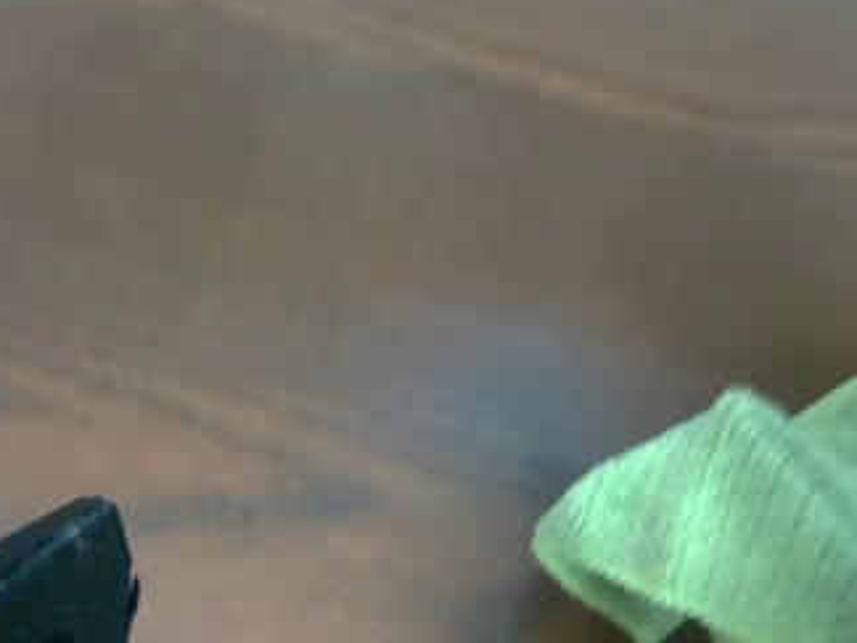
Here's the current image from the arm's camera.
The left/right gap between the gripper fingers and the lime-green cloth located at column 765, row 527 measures five centimetres right.
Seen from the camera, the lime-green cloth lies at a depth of nineteen centimetres.
